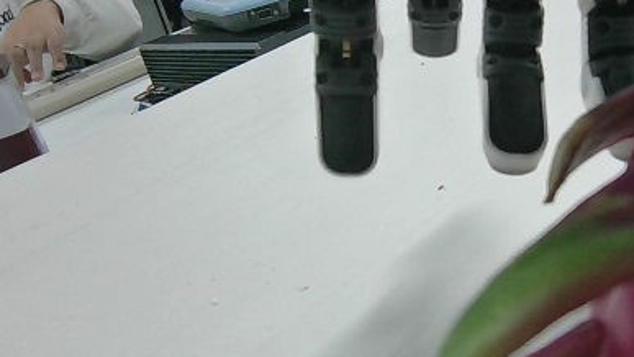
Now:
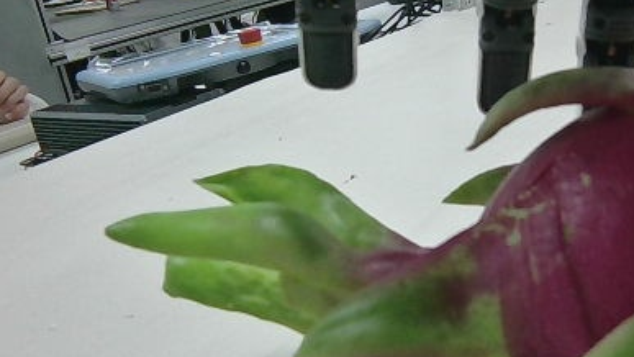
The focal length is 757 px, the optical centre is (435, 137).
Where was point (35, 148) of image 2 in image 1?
[147, 81]
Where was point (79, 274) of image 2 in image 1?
[227, 232]
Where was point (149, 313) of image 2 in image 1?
[321, 285]
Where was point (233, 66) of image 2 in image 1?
out of view
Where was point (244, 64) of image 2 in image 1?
out of view
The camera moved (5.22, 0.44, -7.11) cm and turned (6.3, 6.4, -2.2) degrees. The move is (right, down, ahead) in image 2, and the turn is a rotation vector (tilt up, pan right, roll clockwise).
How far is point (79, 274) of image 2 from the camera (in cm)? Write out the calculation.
In image 1: (227, 232)
Lens distortion: small
With the camera's turn undone = (227, 232) rotated by (-6.3, -6.4, 2.2) degrees = (122, 313)
Shift in x = 122 - 79 = 43 px
Pixels from centre = 122 - 435 = -313 px
Depth = (focal length · move right - pixels from centre · move ahead) / shift = (757 · 5.22 - (-313) · (-7.11)) / 43 = (3951.54 - 2225.43) / 43 = 1726.11 / 43 = 40.1 cm
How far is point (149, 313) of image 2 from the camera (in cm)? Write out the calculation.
In image 1: (321, 285)
Lens distortion: small
With the camera's turn undone = (321, 285) rotated by (-6.3, -6.4, 2.2) degrees = (220, 372)
Shift in x = 220 - 149 = 71 px
Pixels from centre = 220 - 435 = -215 px
Depth = (focal length · move right - pixels from centre · move ahead) / shift = (757 · 5.22 - (-215) · (-7.11)) / 71 = (3951.54 - 1528.65) / 71 = 2422.89 / 71 = 34.1 cm
